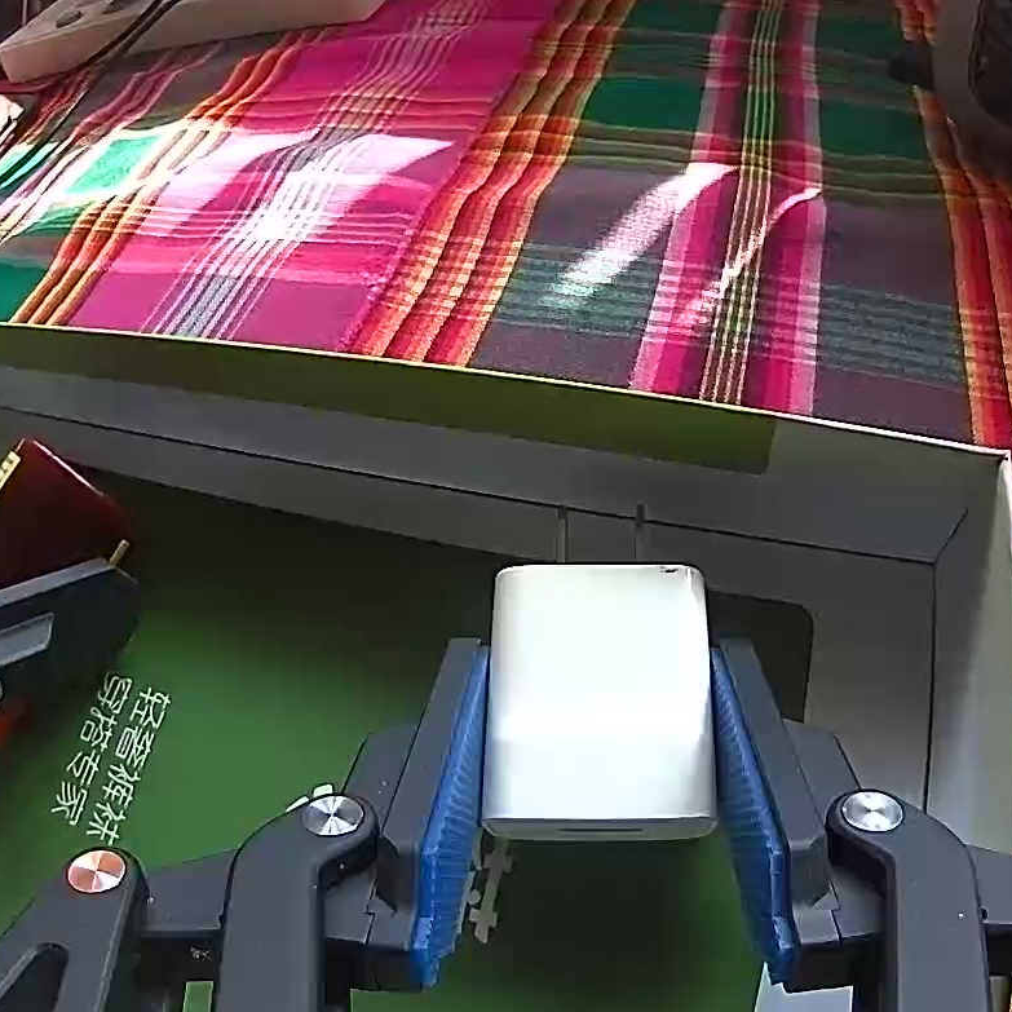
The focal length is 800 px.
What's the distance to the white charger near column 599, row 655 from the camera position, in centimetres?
11.1 centimetres
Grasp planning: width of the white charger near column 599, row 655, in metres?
0.030 metres
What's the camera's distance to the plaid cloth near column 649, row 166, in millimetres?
217 millimetres
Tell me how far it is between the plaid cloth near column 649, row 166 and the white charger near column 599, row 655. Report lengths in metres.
0.155 metres
